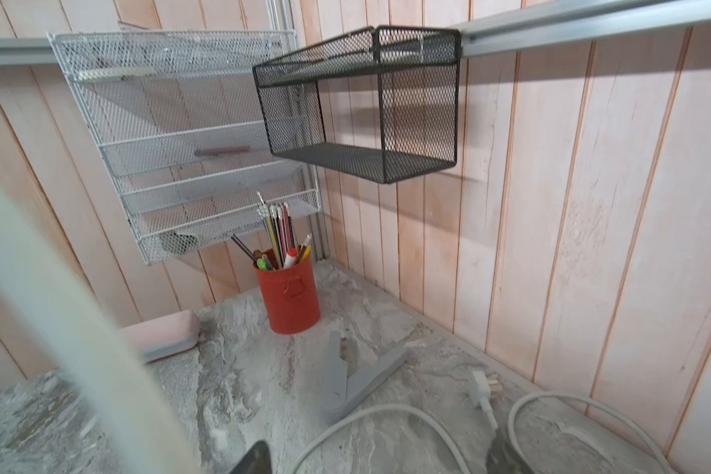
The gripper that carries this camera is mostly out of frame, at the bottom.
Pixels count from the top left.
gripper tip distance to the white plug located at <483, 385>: 33.7 cm
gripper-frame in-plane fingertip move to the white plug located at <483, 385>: right 11.8 cm, down 20.8 cm
